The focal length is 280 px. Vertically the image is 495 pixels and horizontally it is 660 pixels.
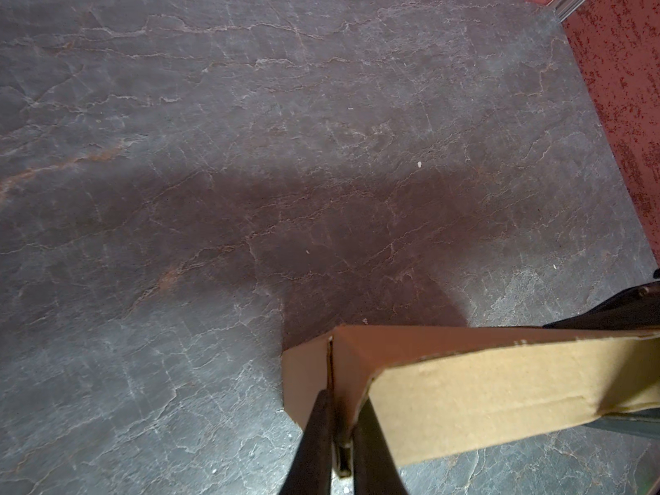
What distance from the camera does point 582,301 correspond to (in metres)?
0.368

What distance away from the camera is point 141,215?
0.217 m

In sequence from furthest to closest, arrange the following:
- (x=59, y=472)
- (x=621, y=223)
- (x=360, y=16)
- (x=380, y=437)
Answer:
(x=621, y=223) > (x=360, y=16) > (x=59, y=472) > (x=380, y=437)

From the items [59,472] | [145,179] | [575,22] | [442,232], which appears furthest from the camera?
[575,22]

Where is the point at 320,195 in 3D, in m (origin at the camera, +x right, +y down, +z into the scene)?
(-0.008, -0.047, 0.270)

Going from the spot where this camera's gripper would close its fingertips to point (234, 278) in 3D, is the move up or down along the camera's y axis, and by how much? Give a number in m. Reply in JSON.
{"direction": "up", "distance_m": 0.027}

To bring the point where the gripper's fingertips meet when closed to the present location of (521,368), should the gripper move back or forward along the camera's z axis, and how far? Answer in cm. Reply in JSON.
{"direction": "forward", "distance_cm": 2.1}

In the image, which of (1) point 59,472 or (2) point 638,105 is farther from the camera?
(2) point 638,105

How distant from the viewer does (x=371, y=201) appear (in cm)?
28.8

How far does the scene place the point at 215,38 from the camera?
0.883 ft

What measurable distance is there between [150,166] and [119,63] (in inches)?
3.44

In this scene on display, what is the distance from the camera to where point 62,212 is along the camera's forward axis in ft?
0.661

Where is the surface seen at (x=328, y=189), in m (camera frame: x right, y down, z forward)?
(-0.001, -0.054, 0.274)

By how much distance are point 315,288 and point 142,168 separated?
16.4cm

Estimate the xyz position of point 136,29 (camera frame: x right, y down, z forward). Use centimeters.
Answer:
(-16.6, -17.6, 24.7)

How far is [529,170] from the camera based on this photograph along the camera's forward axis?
1.279 feet

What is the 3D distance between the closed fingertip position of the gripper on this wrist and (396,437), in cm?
2.4

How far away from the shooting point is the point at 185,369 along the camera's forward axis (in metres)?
0.205

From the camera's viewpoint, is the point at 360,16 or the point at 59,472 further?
the point at 360,16

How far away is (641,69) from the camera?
476mm

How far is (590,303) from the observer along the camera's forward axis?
0.373 m

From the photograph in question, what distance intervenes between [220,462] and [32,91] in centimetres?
28.3

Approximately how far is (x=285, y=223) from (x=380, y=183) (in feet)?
0.368

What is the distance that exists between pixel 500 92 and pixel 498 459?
44.6 centimetres

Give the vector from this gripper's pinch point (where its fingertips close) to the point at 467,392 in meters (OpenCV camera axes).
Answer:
(0.051, 0.003, 0.013)

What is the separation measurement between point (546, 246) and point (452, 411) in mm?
367

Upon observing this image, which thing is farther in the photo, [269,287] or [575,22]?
[575,22]
